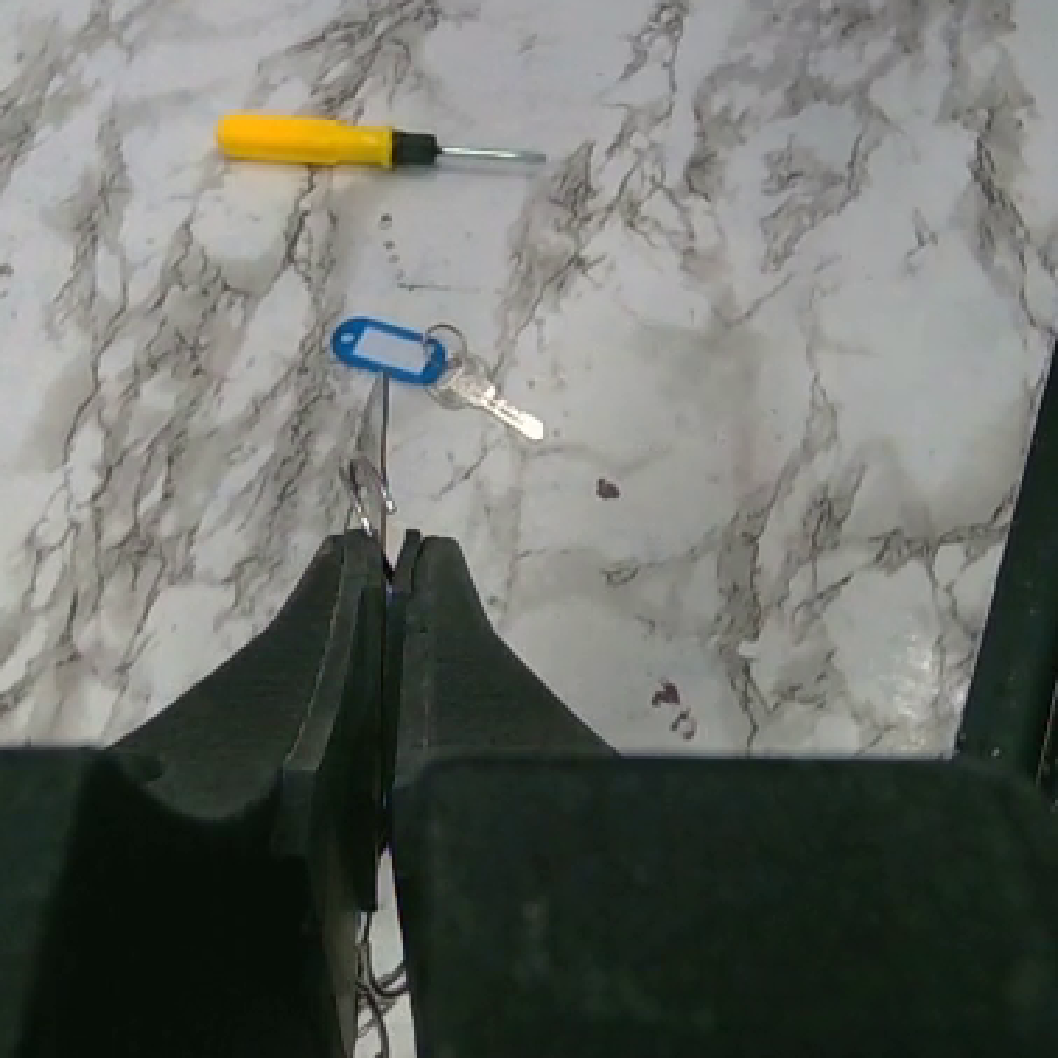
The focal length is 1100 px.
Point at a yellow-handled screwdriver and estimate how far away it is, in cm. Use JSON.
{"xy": [272, 138], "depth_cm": 48.4}
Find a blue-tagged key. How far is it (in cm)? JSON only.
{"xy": [376, 348], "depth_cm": 44.4}
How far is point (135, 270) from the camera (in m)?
0.47
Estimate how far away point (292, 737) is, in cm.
8.0
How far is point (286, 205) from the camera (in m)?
0.48
